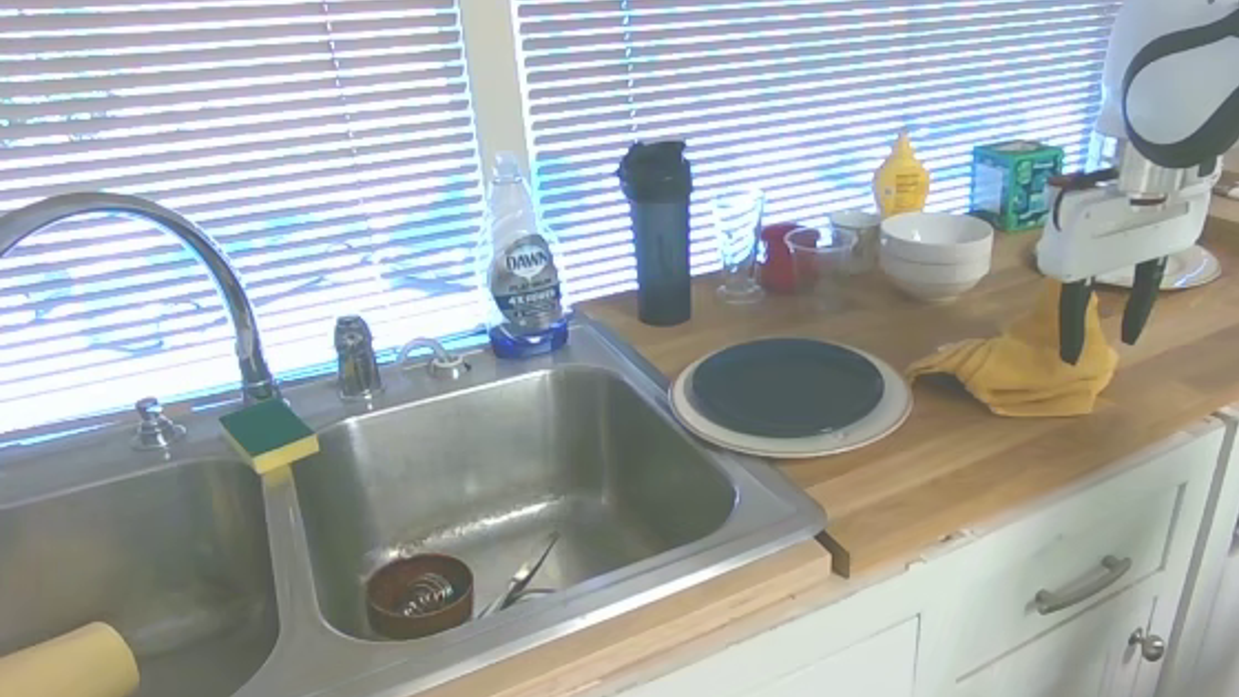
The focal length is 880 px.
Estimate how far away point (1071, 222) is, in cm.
78.4
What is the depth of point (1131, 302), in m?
0.905
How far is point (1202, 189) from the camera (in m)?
0.844
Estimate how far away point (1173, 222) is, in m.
0.853
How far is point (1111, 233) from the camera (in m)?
0.812
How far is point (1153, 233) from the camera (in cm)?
84.3
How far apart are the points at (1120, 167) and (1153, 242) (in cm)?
10.4
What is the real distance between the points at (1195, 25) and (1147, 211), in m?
0.173
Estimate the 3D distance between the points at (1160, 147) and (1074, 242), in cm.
13.6
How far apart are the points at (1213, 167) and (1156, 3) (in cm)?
18.2
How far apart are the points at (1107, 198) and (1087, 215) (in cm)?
2.8
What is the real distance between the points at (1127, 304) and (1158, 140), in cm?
28.4
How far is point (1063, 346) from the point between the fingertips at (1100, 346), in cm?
5.0
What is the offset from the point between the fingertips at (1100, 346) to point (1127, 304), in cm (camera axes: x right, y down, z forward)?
3.1, -4.3, 0.8
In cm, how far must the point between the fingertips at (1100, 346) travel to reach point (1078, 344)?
5.5
